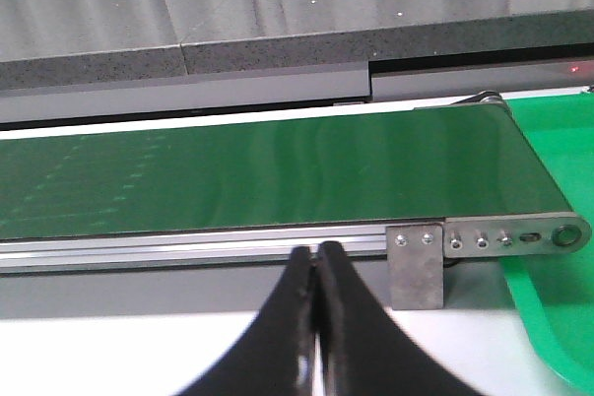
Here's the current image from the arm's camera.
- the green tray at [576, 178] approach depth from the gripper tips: 11.4 inches.
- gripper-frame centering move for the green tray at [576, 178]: 8.8 inches to the right and 4.0 inches down.
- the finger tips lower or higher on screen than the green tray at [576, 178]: Lower.
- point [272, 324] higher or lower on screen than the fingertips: Lower.
